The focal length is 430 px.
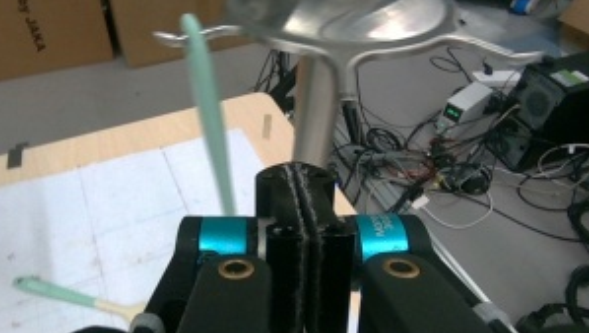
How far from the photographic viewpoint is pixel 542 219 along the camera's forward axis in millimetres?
1487

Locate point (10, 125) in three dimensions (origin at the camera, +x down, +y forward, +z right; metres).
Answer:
(-0.164, 1.559, -1.105)

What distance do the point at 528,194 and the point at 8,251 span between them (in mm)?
1577

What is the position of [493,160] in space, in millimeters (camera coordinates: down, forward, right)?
(-19, 1664, 725)

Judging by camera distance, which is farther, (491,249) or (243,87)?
(243,87)

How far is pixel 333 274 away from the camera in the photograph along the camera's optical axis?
8.3 cm

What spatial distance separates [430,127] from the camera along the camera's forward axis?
70.81 inches

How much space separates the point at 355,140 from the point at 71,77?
125.9cm

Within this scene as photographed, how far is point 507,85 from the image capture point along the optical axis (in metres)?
1.923

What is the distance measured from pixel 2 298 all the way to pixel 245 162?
36.2 cm

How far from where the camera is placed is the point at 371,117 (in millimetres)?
1814

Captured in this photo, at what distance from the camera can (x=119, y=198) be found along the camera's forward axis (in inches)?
22.64

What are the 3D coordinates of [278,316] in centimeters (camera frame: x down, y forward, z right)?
(2.9, 8.3, -0.3)

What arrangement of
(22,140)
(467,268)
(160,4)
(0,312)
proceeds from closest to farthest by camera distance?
(0,312) < (467,268) < (22,140) < (160,4)

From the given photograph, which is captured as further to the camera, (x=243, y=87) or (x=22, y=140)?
(x=243, y=87)

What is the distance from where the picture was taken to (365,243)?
87mm

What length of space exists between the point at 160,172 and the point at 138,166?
35 millimetres

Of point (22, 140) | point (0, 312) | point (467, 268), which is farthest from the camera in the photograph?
point (22, 140)

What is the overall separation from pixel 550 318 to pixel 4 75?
2.173 metres

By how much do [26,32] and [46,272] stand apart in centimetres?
159.8

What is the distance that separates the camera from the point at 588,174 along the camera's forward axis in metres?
1.546

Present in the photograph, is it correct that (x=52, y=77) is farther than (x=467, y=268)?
Yes

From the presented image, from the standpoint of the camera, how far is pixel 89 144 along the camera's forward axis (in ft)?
2.190
